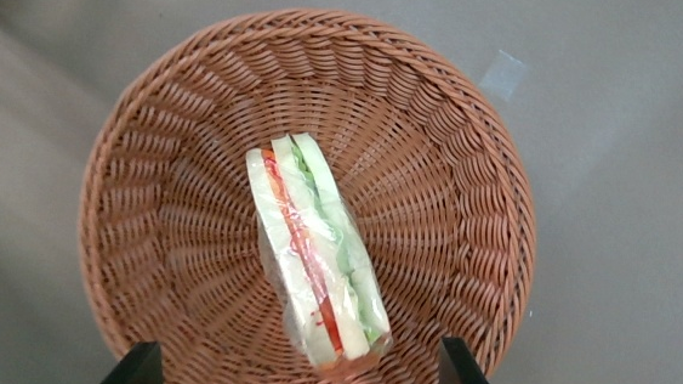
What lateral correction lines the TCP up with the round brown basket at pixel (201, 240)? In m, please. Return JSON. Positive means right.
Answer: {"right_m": -0.083}
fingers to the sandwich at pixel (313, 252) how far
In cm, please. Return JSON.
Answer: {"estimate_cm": 9.5}
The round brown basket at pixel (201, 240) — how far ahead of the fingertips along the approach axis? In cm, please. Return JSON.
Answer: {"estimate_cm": 18.2}
